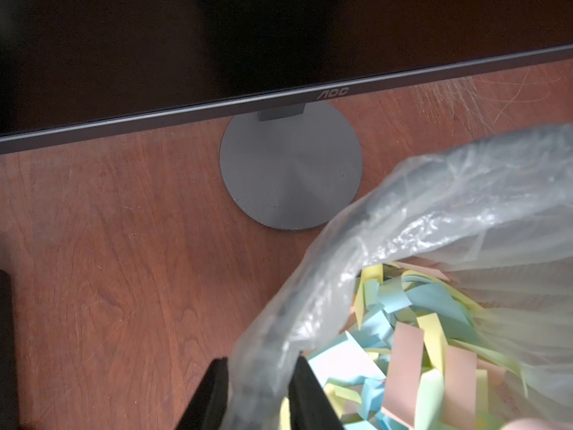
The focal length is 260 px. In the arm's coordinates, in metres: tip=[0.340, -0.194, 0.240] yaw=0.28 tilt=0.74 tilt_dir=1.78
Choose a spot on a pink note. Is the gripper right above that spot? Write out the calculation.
Pink note: pixel (405, 359)
Spot straight below the gripper: (262, 360)
Offset right in the image ≈ 0.107 m
Offset up in the image ≈ -0.020 m
Image right, in the arm's axes = (cos(yaw), sin(yaw)) = (cos(0.28), sin(0.28)) = (0.961, 0.276)
Image up, in the arm's axes = (-sin(yaw), cos(yaw)) = (-0.276, 0.961)
Move = offset right × image right + offset up × image up = 0.107 × (0.961, 0.276) + (-0.020) × (-0.276, 0.961) = (0.108, 0.010) m
New position = tip + move = (0.340, -0.194) + (0.108, 0.010) = (0.448, -0.184) m
Length of the move = √(0.108² + 0.010²) = 0.108 m
Lined up (within 0.02 m)? 0.108 ≥ 0.02, so no
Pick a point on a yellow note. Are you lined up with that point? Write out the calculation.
Yellow note: pixel (429, 323)
Spot straight below the gripper: (262, 360)
Offset right in the image ≈ 0.129 m
Offset up in the image ≈ 0.001 m
Image right, in the arm's axes = (cos(yaw), sin(yaw)) = (cos(0.28), sin(0.28)) = (0.961, 0.276)
Image up, in the arm's axes = (-sin(yaw), cos(yaw)) = (-0.276, 0.961)
Move = offset right × image right + offset up × image up = 0.129 × (0.961, 0.276) + 0.001 × (-0.276, 0.961) = (0.124, 0.037) m
New position = tip + move = (0.340, -0.194) + (0.124, 0.037) = (0.464, -0.157) m
Length of the move = √(0.124² + 0.037²) = 0.129 m
Lined up (within 0.02 m)? 0.129 ≥ 0.02, so no
